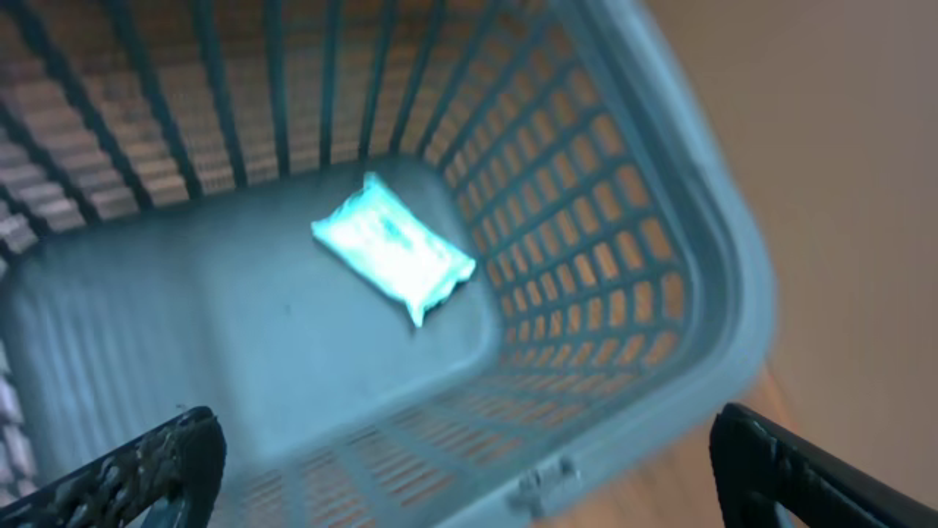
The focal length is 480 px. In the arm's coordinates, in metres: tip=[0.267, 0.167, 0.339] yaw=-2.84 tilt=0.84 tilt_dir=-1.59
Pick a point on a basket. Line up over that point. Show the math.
Basket: at (202, 115)
Where the gripper would land: (336, 428)
Offset right in the image ~ -0.114 m
Offset up in the image ~ 0.193 m
Image right, in the arm's axes = (cos(yaw), sin(yaw)) = (cos(-2.84), sin(-2.84)) = (-0.955, -0.297)
Image up, in the arm's axes = (-sin(yaw), cos(yaw)) = (0.297, -0.955)
Move = offset right * image right + offset up * image up = -0.114 * (-0.955, -0.297) + 0.193 * (0.297, -0.955) = (0.166, -0.150) m
Target = tip + move = (0.267, 0.167) + (0.166, -0.150) = (0.433, 0.017) m
Distance to move = sqrt(0.166**2 + (-0.150)**2) = 0.224 m
Lined up already (within 0.02 m)? 0.224 >= 0.02, so no
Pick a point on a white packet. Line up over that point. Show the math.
White packet: at (386, 244)
Where the gripper would land: (336, 428)
Offset right in the image ~ 0.026 m
Offset up in the image ~ 0.153 m
Image right, in the arm's axes = (cos(yaw), sin(yaw)) = (cos(-2.84), sin(-2.84)) = (-0.955, -0.297)
Image up, in the arm's axes = (-sin(yaw), cos(yaw)) = (0.297, -0.955)
Move = offset right * image right + offset up * image up = 0.026 * (-0.955, -0.297) + 0.153 * (0.297, -0.955) = (0.021, -0.154) m
Target = tip + move = (0.267, 0.167) + (0.021, -0.154) = (0.288, 0.013) m
Distance to move = sqrt(0.021**2 + (-0.154)**2) = 0.155 m
Lined up already (within 0.02 m)? 0.155 >= 0.02, so no
